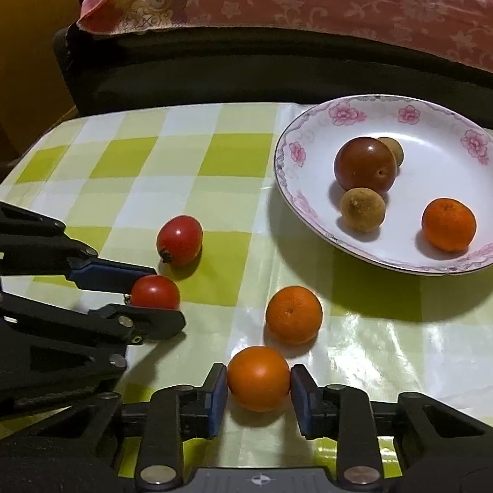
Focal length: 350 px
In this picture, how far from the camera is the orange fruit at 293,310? Depth: 17.9 centimeters.
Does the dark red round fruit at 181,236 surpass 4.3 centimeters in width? No.
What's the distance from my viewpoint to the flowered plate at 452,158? It's about 24.2 centimeters away.
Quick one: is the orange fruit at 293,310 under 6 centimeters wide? Yes.
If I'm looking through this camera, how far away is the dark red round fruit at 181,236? 21.1 centimeters, roughly.
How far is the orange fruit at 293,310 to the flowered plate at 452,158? Around 19.4 centimeters, point to point.
